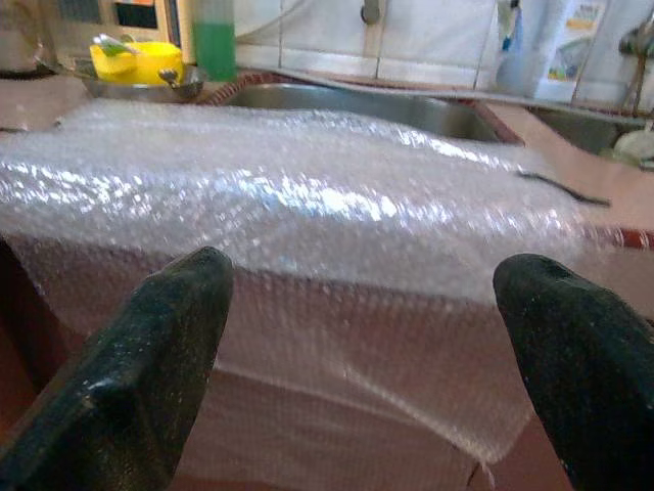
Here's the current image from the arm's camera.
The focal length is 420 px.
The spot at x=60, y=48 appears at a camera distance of 59 cm.
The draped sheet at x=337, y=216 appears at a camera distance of 30 cm.
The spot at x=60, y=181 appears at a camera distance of 31 cm.
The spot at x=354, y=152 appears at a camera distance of 35 cm.
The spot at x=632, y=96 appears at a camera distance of 73 cm.
